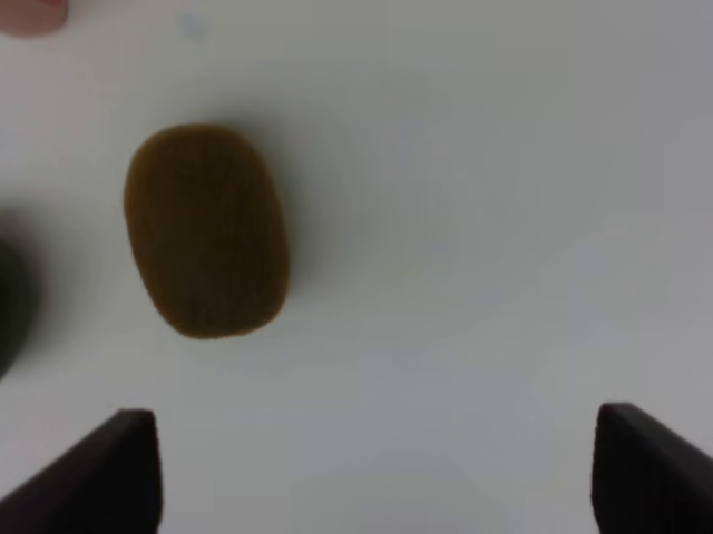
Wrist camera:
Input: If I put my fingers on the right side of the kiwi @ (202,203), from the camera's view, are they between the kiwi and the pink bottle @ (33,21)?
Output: no
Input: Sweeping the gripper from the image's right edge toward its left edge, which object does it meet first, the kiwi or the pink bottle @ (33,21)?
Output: the kiwi
